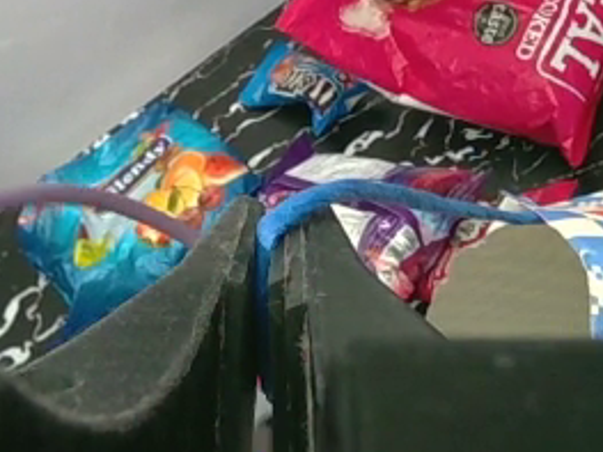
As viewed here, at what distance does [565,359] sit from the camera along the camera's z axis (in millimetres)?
35

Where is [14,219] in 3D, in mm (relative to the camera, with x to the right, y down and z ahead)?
(-254, -8, 812)

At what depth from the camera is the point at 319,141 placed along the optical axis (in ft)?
2.337

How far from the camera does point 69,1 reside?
2.513ft

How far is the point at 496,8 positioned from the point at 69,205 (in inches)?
13.74

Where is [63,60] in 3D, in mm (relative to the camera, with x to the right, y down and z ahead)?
(-213, -148, 799)

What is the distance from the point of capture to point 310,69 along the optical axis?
718 mm

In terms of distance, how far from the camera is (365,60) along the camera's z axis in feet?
2.108

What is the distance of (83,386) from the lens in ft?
0.253

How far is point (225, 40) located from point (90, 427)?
31.86 inches

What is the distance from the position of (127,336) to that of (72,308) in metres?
0.588

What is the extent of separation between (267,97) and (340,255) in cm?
63.8

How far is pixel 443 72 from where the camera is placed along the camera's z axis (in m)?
0.624

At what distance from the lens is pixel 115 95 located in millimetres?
845

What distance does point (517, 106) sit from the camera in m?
0.596

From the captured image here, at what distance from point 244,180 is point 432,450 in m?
0.624

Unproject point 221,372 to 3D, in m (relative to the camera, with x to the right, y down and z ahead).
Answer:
(-0.009, 0.015, 0.100)
